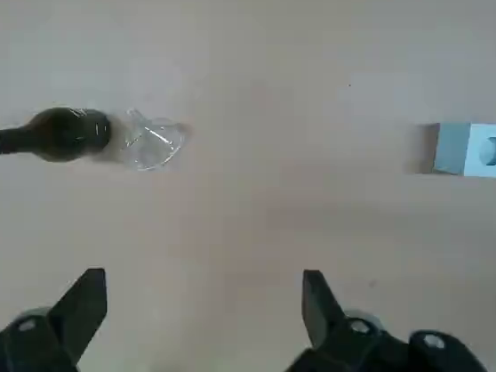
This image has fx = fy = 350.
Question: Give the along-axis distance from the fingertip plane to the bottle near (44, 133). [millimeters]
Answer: 310 mm.

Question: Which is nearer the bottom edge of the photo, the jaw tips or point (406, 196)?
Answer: The jaw tips.

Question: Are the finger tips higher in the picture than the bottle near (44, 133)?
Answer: No.

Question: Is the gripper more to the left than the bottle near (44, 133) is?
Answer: No.

